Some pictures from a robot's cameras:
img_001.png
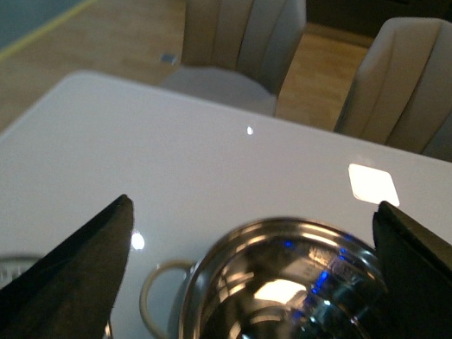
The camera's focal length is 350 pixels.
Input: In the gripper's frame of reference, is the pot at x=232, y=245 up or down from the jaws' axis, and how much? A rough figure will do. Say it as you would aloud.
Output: One hundred eighty-seven millimetres down
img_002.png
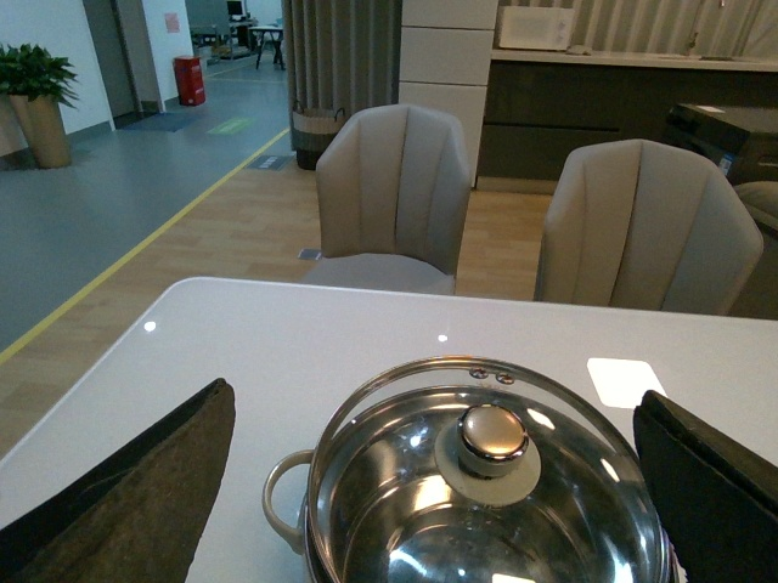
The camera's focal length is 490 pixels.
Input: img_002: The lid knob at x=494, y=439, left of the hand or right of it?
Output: Right
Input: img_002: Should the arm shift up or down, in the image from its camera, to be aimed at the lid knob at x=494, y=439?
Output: Down
